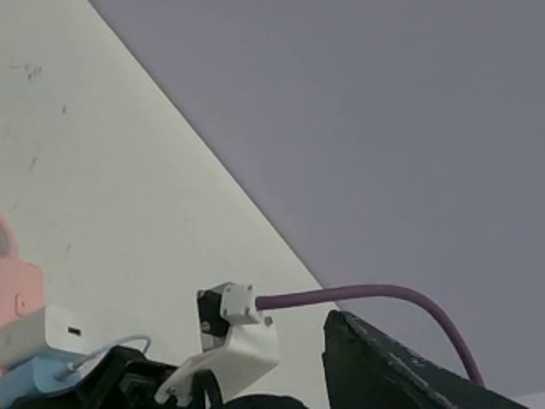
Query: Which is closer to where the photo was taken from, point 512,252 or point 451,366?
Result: That would be point 512,252.
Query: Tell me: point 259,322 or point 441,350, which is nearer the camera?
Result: It looks like point 259,322 is nearer.
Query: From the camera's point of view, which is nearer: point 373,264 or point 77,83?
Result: Point 77,83 is in front.
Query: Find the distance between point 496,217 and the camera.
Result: It's about 89.7 centimeters away.
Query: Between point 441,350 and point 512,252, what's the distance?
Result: Approximately 23.6 centimeters.
